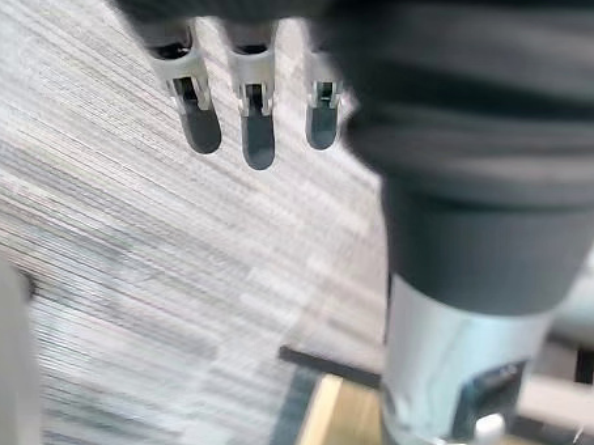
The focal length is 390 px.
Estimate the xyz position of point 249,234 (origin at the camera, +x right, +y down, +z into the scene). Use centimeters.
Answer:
(-7.7, 2.0, 63.2)

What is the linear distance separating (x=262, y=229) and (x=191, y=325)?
185 mm

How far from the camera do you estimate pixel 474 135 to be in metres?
0.044

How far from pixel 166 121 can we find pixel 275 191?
0.207m

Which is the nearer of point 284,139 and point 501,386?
point 501,386

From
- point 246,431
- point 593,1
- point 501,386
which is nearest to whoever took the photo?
point 593,1

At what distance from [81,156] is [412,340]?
53.6 centimetres

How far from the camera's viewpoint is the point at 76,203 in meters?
0.498

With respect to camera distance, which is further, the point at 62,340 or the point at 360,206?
the point at 360,206

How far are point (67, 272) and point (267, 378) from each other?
0.337 metres

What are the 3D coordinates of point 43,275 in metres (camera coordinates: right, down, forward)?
(-0.310, 0.065, 0.471)

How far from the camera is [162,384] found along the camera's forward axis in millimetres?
539

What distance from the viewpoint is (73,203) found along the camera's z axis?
496mm

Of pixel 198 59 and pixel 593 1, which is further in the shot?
pixel 198 59

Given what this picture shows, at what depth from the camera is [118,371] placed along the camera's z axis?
0.509 m

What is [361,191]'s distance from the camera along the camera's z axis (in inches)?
30.11

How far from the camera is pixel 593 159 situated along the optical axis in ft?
0.164

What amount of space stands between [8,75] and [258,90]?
49.1cm

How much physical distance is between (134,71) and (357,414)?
557 millimetres

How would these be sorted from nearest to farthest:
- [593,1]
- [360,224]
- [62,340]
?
1. [593,1]
2. [62,340]
3. [360,224]

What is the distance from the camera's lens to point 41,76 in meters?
0.485

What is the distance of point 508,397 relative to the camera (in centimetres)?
8.4

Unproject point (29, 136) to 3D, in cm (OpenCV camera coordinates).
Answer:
(-33.2, -10.6, 47.4)
